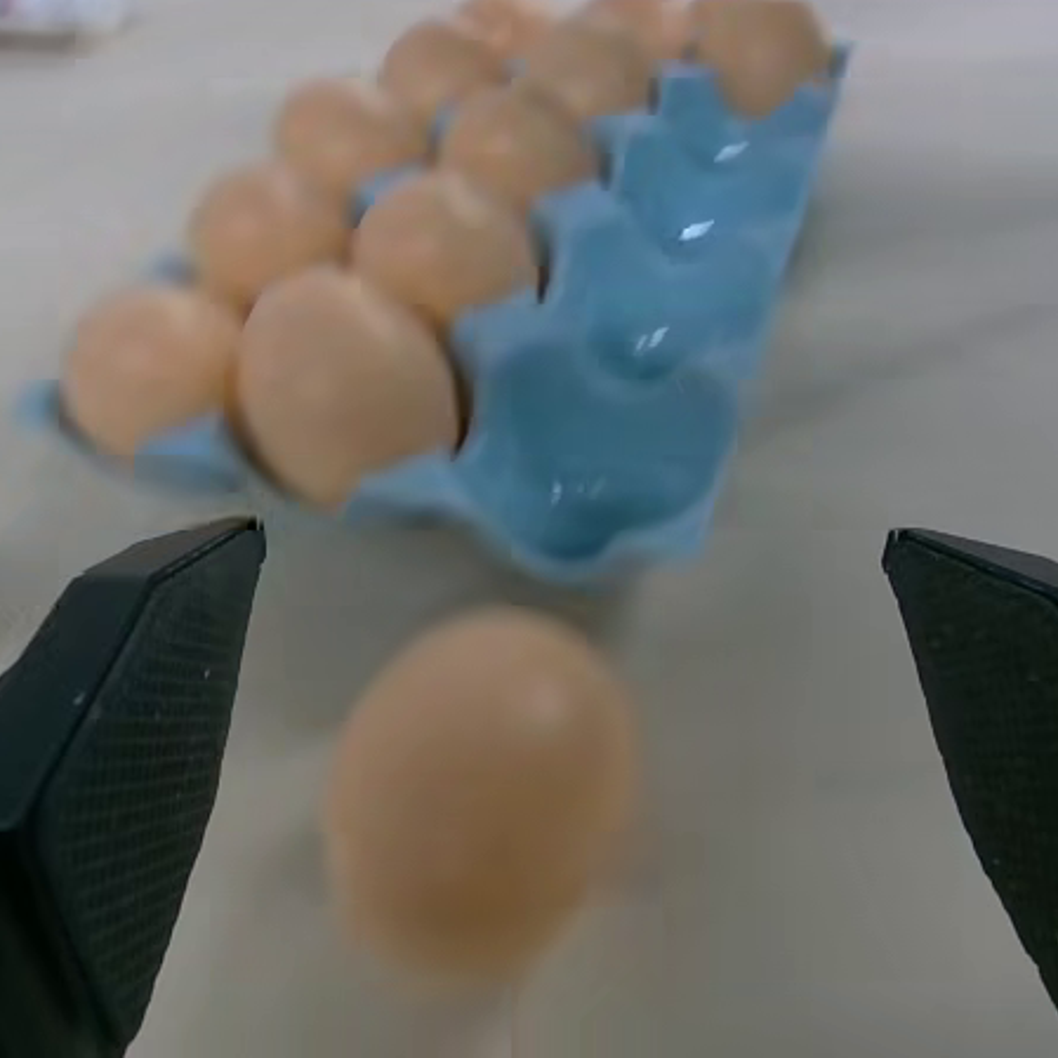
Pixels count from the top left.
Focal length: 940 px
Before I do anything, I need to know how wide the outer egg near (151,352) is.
1.6 in
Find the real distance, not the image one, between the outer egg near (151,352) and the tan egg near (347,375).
1.6 in
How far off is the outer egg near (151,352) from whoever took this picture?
7.2 in
